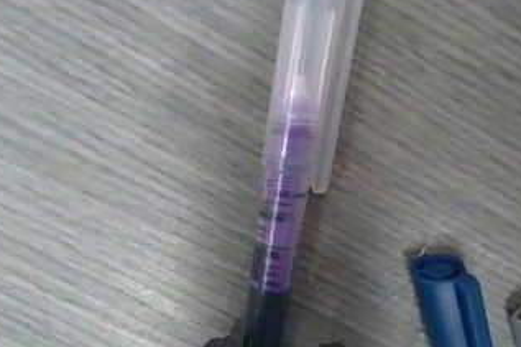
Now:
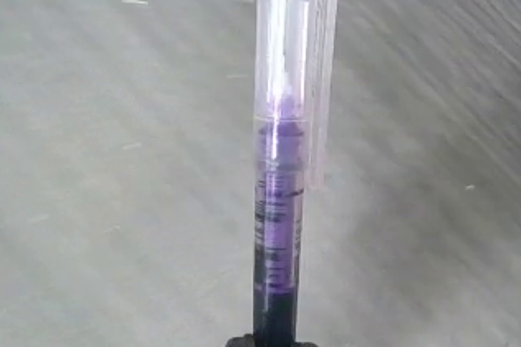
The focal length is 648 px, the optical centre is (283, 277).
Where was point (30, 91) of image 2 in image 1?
out of view
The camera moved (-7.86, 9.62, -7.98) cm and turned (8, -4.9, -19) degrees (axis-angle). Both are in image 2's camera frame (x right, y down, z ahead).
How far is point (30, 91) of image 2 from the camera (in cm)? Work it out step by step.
In image 1: out of view, so can't triangulate
Depth by eye ~ 26.3 cm
